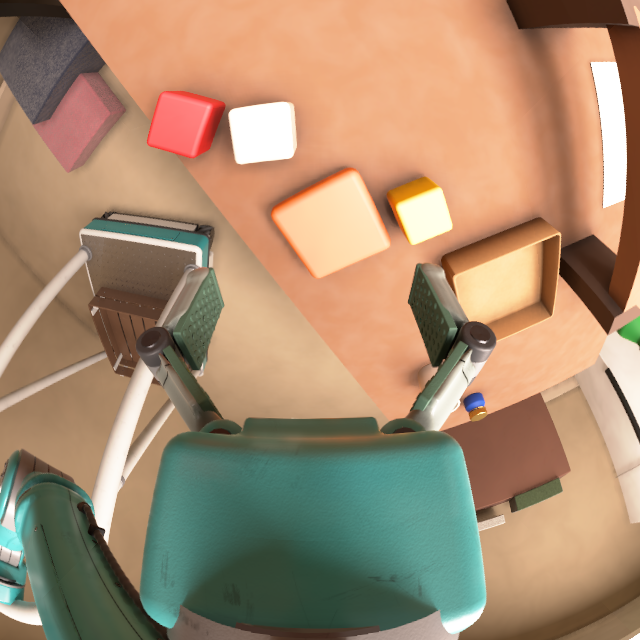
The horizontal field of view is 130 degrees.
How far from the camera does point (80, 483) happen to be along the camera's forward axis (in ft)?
3.362

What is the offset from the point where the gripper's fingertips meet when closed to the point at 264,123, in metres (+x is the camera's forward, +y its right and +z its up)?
(0.061, -0.045, 0.149)

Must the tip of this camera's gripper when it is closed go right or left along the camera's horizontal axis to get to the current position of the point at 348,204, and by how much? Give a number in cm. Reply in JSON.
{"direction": "right", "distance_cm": 3.3}

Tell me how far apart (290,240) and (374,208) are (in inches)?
4.03

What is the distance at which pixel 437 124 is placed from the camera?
0.238 m

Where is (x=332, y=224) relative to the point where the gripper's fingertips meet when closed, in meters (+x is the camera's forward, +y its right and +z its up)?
(0.165, 0.016, 0.088)

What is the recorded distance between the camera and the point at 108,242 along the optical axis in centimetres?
84.4

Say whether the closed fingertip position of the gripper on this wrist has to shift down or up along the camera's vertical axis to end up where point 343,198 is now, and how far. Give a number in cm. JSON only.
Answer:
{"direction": "up", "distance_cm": 11.1}

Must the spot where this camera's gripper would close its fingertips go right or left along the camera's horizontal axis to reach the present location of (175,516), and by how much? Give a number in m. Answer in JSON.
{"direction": "left", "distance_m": 0.026}

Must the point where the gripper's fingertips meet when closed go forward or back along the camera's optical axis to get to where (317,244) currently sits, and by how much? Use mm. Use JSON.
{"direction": "forward", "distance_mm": 183}

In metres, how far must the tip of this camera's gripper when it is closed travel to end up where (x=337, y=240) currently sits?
0.195

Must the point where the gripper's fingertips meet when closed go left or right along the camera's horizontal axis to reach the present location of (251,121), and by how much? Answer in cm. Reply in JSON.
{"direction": "left", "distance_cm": 5.6}

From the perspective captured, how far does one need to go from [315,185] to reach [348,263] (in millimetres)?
104

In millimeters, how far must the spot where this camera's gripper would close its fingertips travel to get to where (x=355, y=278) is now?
260

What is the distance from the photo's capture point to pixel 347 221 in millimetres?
298

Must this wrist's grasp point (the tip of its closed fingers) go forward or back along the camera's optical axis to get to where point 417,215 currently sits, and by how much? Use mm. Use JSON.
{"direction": "forward", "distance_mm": 134}

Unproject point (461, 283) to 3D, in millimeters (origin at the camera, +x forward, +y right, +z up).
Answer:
(384, 213, 55)

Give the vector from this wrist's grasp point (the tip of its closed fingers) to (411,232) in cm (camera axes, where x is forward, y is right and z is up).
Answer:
(14.8, 10.1, 7.6)

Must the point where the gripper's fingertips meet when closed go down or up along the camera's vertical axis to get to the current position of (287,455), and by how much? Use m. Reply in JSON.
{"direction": "down", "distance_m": 0.045}

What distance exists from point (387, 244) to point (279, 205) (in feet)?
0.437
